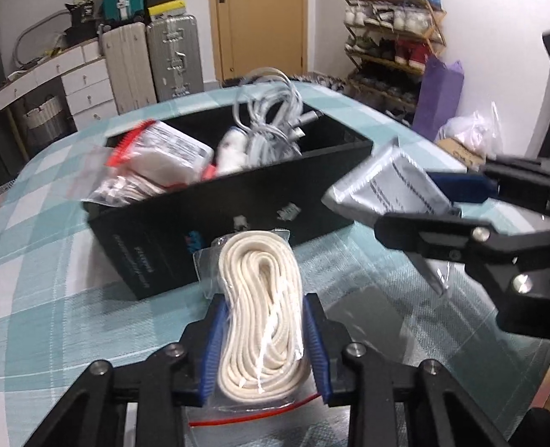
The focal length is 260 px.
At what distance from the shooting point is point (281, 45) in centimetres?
208.8

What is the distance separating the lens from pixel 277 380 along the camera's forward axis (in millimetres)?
96

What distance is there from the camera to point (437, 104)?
1.039 meters

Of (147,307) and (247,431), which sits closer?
(247,431)

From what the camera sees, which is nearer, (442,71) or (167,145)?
(167,145)

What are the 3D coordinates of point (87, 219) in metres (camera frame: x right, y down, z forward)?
(-0.093, -0.003, 0.104)

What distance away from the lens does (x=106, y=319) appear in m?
0.140

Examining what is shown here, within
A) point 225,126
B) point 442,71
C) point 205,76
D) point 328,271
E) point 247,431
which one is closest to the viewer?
point 247,431

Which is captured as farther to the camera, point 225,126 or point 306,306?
point 225,126

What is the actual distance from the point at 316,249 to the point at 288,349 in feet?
0.317

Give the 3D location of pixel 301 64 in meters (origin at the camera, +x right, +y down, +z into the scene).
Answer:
(0.285, -1.648, 2.309)

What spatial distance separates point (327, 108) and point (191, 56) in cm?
155.6

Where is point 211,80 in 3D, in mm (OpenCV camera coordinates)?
(-578, -1326, 2078)

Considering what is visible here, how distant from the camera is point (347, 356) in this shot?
0.243 feet

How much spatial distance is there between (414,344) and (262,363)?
0.327 feet

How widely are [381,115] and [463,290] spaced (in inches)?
14.19

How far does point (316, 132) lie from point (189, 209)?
0.431ft

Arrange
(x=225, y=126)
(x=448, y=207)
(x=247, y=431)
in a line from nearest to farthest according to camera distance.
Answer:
(x=247, y=431) < (x=448, y=207) < (x=225, y=126)

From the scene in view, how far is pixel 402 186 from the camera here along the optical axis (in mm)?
129

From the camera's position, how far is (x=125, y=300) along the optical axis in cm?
15.2

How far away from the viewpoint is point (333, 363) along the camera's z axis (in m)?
0.073

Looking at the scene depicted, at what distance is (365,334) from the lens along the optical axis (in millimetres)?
139

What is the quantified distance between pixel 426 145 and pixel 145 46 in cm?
178.7
